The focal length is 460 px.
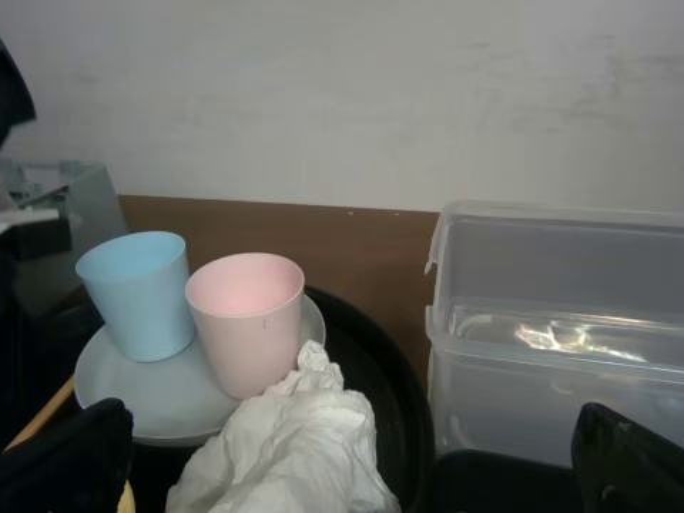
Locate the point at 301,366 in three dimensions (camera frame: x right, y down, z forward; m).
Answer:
(-0.027, 0.073, 0.306)

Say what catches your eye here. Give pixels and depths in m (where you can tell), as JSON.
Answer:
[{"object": "blue cup", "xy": [140, 291], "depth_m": 0.326}, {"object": "plate", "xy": [111, 392]}]

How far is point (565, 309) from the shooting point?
0.390 meters

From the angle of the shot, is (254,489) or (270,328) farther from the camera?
(270,328)

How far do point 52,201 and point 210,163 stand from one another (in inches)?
9.62

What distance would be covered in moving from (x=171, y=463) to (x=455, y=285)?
0.254 meters

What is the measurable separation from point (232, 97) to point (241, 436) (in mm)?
474

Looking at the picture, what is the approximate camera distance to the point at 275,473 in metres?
0.213

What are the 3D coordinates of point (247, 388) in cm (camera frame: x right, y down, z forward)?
(-6.4, 9.0, 31.5)

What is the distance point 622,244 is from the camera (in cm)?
35.3

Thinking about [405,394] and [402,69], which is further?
[402,69]

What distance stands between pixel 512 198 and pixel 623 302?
24.2cm

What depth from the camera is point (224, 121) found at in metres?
0.630

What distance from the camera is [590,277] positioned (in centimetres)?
37.0

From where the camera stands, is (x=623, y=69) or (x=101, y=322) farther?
(x=623, y=69)

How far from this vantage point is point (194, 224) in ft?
2.021

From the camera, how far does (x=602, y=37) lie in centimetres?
48.3

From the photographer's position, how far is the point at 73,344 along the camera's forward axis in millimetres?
396
